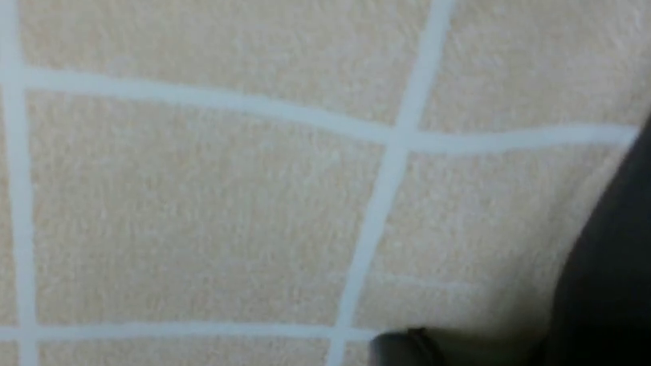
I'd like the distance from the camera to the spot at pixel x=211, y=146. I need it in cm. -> 9.4 centimeters
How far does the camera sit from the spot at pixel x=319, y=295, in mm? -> 110 millimeters
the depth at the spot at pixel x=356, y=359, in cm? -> 11.8 centimeters
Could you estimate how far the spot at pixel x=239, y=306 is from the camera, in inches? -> 4.3 inches
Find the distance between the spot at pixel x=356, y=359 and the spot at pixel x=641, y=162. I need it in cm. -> 5.1 centimeters
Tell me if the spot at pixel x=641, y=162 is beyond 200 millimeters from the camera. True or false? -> False
